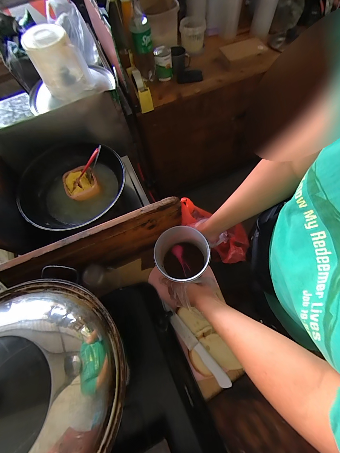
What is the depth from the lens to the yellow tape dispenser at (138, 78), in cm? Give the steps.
Edges: (128, 50), (149, 112)
Physical size across the line of sight ≈ 27.4 cm
Apparent size = sqrt((149 - 128)^2 + (112 - 50)^2) = 65 px
Focal length ≈ 190 px
Depth = focal length * physical size / apparent size = 190 * 27.4 / 65 = 80.1 cm
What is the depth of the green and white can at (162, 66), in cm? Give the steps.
Edges: (162, 45), (164, 82)
Physical size across the line of sight ≈ 16.1 cm
Apparent size = sqrt((164 - 162)^2 + (82 - 45)^2) = 37 px
Depth = focal length * physical size / apparent size = 190 * 16.1 / 37 = 82.7 cm
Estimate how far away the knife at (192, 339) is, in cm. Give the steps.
Edges: (162, 304), (231, 386)
Physical size across the line of sight ≈ 29.0 cm
Apparent size = sqrt((231 - 162)^2 + (386 - 304)^2) = 107 px
Depth = focal length * physical size / apparent size = 190 * 29.0 / 107 = 51.5 cm
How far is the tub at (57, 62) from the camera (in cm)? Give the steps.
Edges: (34, 25), (79, 97)
Physical size across the line of sight ≈ 28.2 cm
Apparent size = sqrt((79 - 34)^2 + (97 - 25)^2) = 85 px
Depth = focal length * physical size / apparent size = 190 * 28.2 / 85 = 63.0 cm
